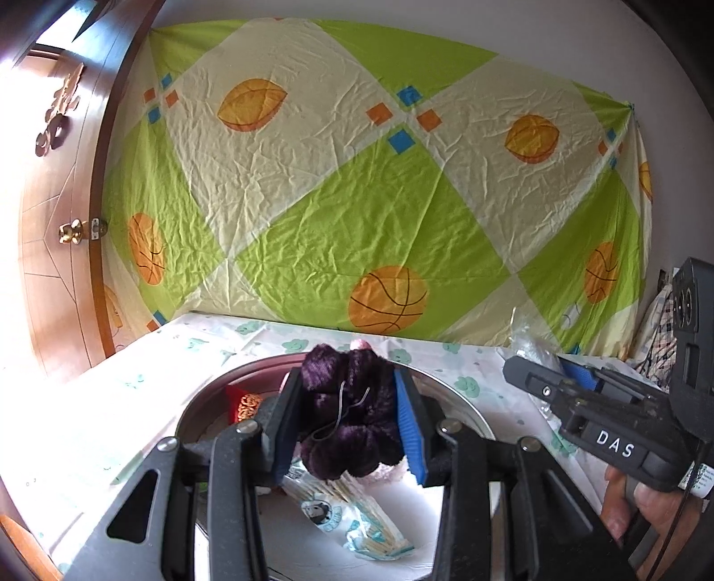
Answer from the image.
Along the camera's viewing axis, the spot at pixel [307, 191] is 45 centimetres out.
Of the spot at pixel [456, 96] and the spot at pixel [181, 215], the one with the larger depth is the spot at pixel [181, 215].
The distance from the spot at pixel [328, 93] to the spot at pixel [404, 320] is 46 centimetres.
